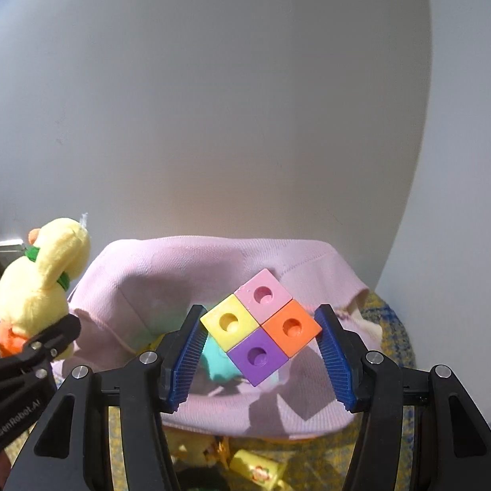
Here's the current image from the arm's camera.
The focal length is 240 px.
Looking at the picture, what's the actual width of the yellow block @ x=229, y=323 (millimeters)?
19 millimeters.
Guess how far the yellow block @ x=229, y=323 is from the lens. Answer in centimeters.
10.6 centimeters.
